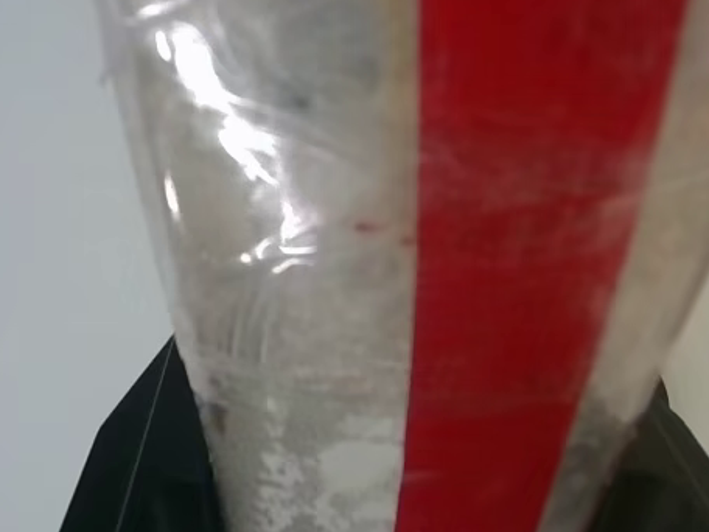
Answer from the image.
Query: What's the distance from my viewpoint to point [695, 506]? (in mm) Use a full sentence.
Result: The camera sees point [695, 506] at a depth of 68 millimetres.
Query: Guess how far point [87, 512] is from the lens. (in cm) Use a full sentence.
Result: In this image, the depth of point [87, 512] is roughly 6.0 centimetres.
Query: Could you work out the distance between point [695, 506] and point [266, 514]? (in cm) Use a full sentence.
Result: Measured point to point, point [695, 506] and point [266, 514] are 4.6 centimetres apart.
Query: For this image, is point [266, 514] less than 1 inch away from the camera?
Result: No.
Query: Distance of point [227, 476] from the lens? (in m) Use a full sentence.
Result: Point [227, 476] lies at roughly 0.066 metres from the camera.
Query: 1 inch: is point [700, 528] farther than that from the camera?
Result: Yes.
